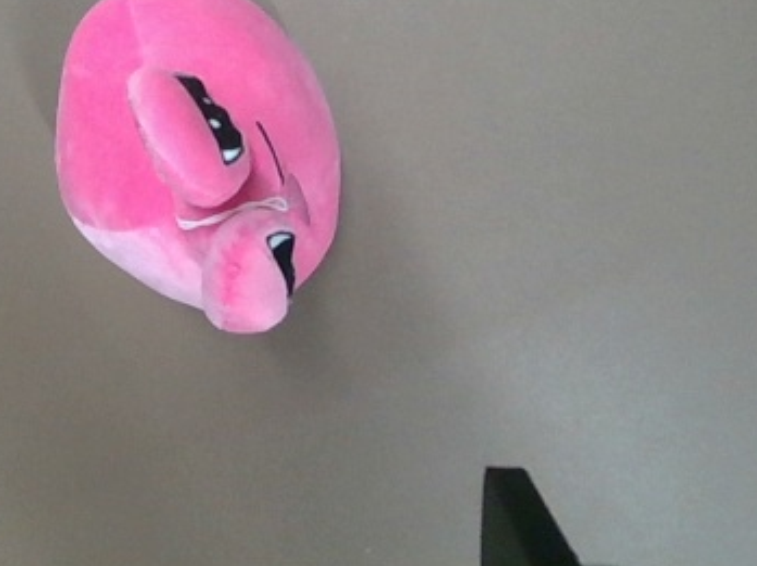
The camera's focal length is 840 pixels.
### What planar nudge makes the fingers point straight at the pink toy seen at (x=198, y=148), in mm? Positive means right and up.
(-25, 69)

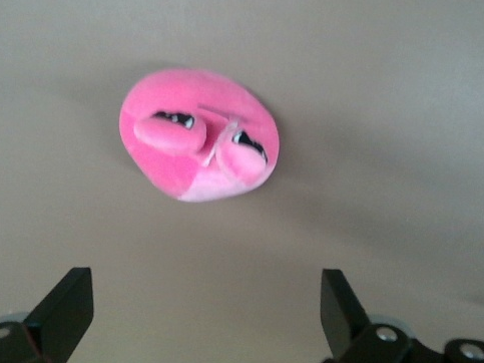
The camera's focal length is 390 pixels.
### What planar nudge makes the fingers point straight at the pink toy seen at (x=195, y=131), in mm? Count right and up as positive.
(-20, 60)

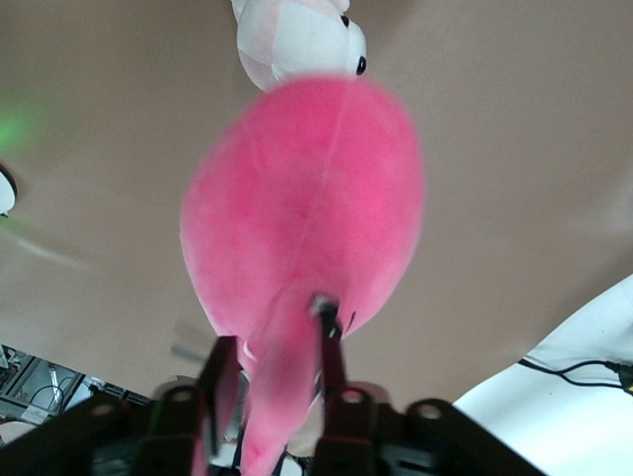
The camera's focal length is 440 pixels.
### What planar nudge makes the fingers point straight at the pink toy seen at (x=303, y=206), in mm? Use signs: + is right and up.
(10, 64)

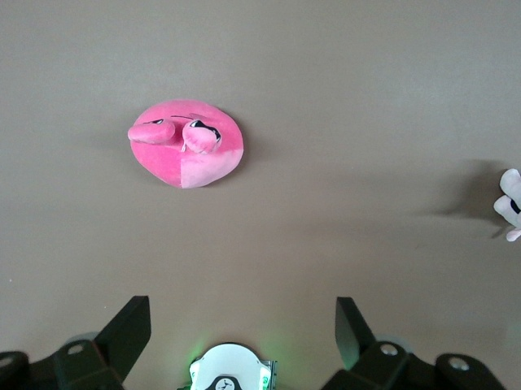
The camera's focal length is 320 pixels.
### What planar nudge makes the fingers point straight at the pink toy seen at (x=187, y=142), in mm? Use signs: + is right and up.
(-94, 115)

